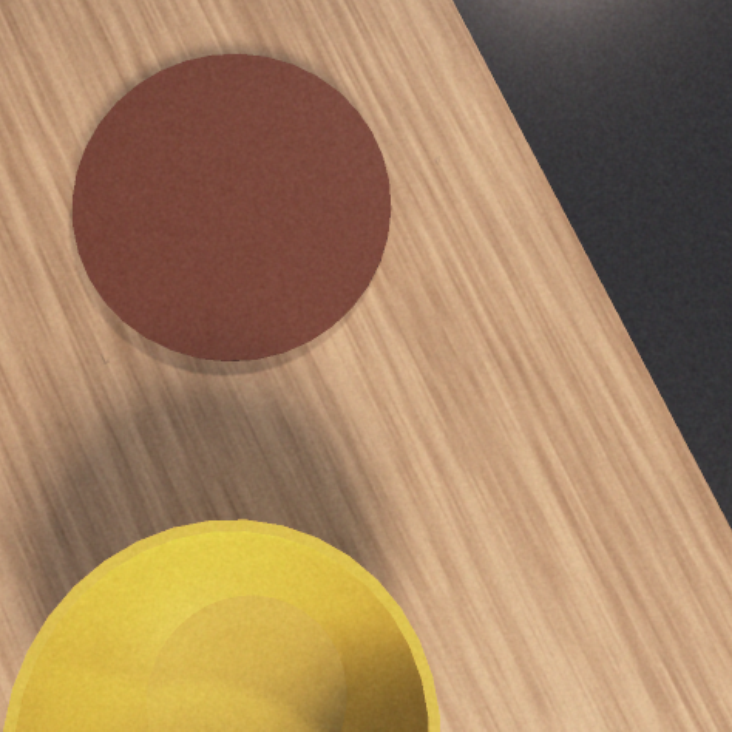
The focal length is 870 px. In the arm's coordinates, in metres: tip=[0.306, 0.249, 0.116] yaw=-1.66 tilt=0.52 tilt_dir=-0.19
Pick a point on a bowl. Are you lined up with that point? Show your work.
Bowl: pixel (226, 643)
Spot straight below the gripper: (372, 524)
Offset right in the image ≈ -0.044 m
Offset up in the image ≈ -0.033 m
Image right, in the arm's axes = (cos(yaw), sin(yaw)) = (cos(-1.66), sin(-1.66)) = (-0.089, -0.996)
Image up, in the arm's axes = (-sin(yaw), cos(yaw)) = (0.996, -0.089)
Move = offset right × image right + offset up × image up = -0.044 × (-0.089, -0.996) + (-0.033) × (0.996, -0.089) = (-0.029, 0.047) m
Goal = tip + move = (0.306, 0.249) + (-0.029, 0.047) = (0.277, 0.296) m
Distance to move = √((-0.029)² + 0.047²) = 0.055 m
Lined up (within 0.02 m)? 0.055 ≥ 0.02, so no
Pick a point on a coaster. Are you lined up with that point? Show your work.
Coaster: pixel (232, 207)
Spot straight below the gripper: (372, 524)
Offset right in the image ≈ -0.044 m
Offset up in the image ≈ 0.101 m
Image right, in the arm's axes = (cos(yaw), sin(yaw)) = (cos(-1.66), sin(-1.66)) = (-0.089, -0.996)
Image up, in the arm's axes = (-sin(yaw), cos(yaw)) = (0.996, -0.089)
Move = offset right × image right + offset up × image up = -0.044 × (-0.089, -0.996) + 0.101 × (0.996, -0.089) = (0.105, 0.035) m
Goal = tip + move = (0.306, 0.249) + (0.105, 0.035) = (0.411, 0.284) m
Distance to move = √(0.105² + 0.035²) = 0.111 m
Lined up (within 0.02 m)? 0.111 ≥ 0.02, so no
